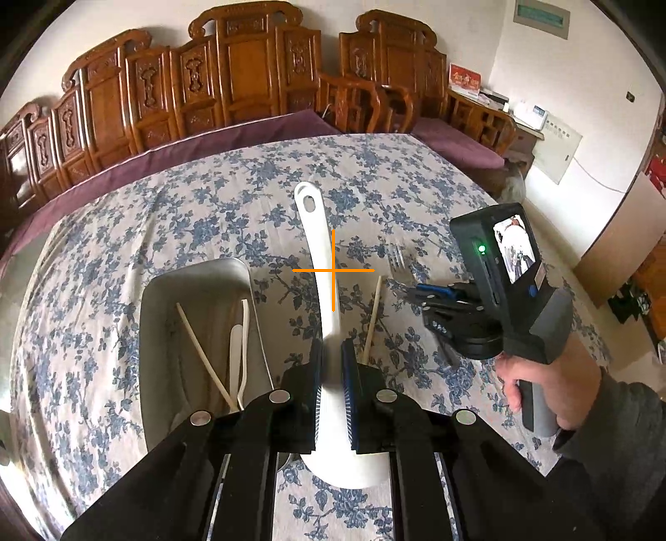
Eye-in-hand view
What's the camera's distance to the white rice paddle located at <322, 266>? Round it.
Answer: Roughly 12cm from the viewpoint.
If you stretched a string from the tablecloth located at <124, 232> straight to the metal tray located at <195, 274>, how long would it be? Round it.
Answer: Straight line: 26cm.
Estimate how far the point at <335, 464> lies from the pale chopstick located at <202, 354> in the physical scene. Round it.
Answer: Just about 18cm.
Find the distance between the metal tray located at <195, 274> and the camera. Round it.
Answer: 25cm from the camera.
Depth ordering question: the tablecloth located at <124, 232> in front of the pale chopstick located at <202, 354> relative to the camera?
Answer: No.
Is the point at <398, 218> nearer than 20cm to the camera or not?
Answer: No.
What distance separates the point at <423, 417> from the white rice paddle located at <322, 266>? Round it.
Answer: 8cm
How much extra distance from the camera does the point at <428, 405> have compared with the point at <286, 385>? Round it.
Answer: 14cm more distance.
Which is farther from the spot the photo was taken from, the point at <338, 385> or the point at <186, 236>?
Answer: The point at <186, 236>, I'd say.
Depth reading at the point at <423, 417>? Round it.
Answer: The camera is 7cm from the point at <423, 417>.
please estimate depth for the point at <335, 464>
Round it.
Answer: I'd estimate 10cm.
